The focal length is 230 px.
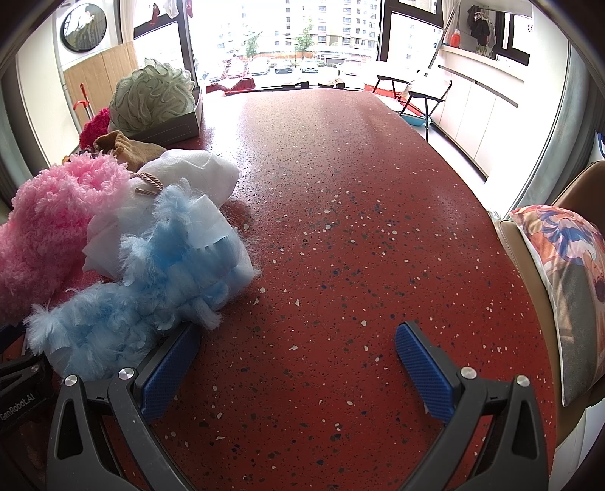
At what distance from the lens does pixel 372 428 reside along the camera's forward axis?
8.1 centimetres

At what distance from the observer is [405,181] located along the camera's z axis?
18.2 centimetres

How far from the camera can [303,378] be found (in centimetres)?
9.8

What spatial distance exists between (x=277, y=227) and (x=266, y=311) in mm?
59

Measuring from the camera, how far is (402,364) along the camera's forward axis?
0.099 metres

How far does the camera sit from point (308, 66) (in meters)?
1.712

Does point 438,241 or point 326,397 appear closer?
point 326,397

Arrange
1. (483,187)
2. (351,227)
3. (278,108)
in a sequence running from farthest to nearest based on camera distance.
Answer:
(483,187), (278,108), (351,227)

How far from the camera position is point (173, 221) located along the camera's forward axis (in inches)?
3.28

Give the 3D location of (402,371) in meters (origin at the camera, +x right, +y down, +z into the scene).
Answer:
(0.052, 0.056, 0.096)

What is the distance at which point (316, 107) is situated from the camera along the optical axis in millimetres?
295

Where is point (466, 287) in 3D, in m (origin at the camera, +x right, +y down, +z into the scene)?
(0.109, 0.019, 0.120)

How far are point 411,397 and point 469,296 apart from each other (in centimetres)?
7.4

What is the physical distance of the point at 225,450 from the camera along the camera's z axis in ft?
0.247

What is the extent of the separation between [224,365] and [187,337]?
0.023 meters

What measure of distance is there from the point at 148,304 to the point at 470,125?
1.916 meters

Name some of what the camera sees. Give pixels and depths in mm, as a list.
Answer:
- red speckled table (340, 212): 159 mm

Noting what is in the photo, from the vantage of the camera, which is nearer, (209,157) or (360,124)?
(209,157)
